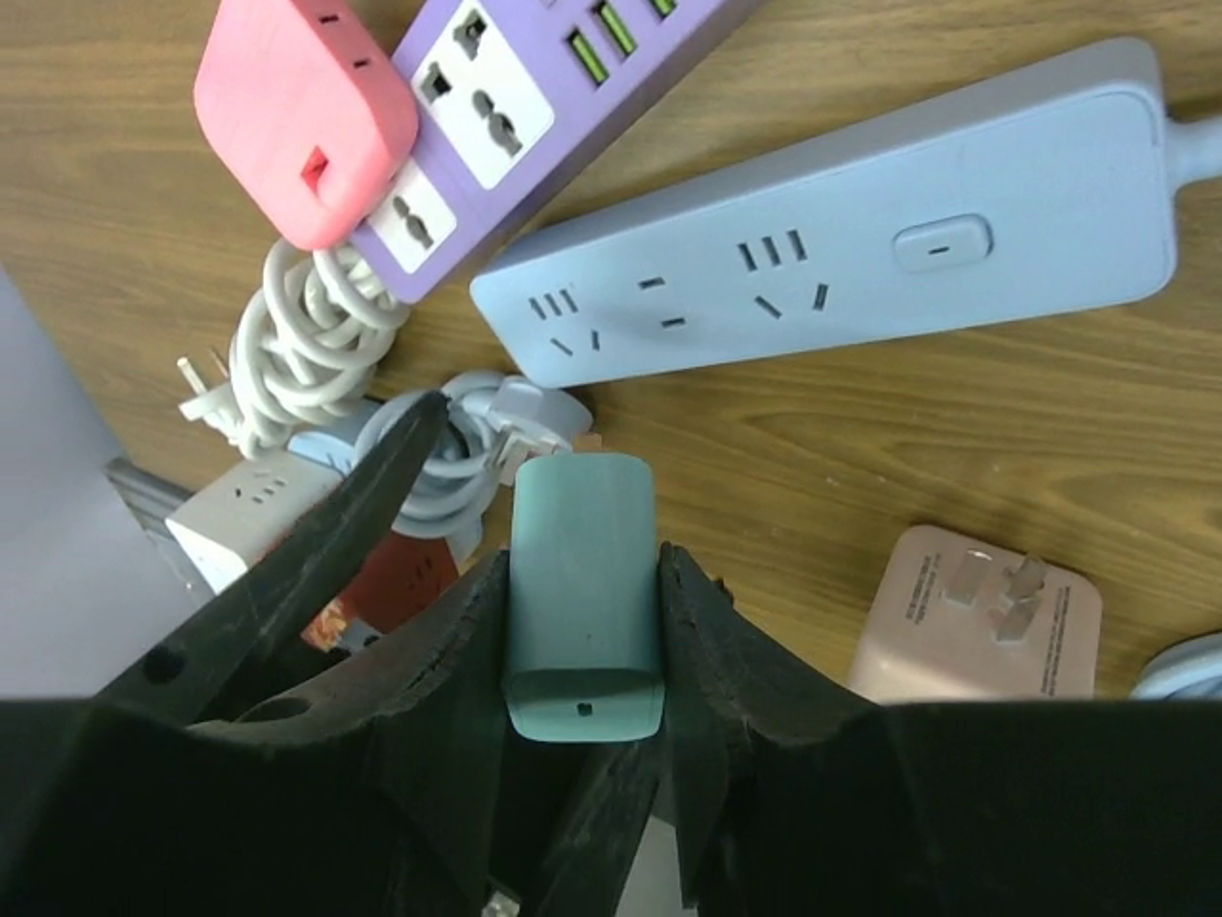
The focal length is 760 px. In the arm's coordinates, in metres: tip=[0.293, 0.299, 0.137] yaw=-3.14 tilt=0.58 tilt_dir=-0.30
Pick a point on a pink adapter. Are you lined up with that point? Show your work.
Pink adapter: at (302, 106)
Where the gripper would land: (752, 370)
Gap right in the picture: about -0.121 m
Gap up in the picture: about 0.056 m
Picture right, in the arm's axes = (cos(yaw), sin(yaw)) = (cos(-3.14), sin(-3.14)) = (-1.000, -0.002)
Picture up, in the arm's axes = (-sin(yaw), cos(yaw)) = (0.002, -1.000)
Move = gap right * picture right + gap up * picture up = -0.121 * (-1.000, -0.002) + 0.056 * (0.002, -1.000) = (0.121, -0.056) m
Goal = tip + move = (0.293, 0.299) + (0.121, -0.056) = (0.414, 0.243) m
Distance to move = sqrt(0.121^2 + (-0.056)^2) = 0.133 m
Lined up (within 0.02 m)? 0.133 >= 0.02, so no
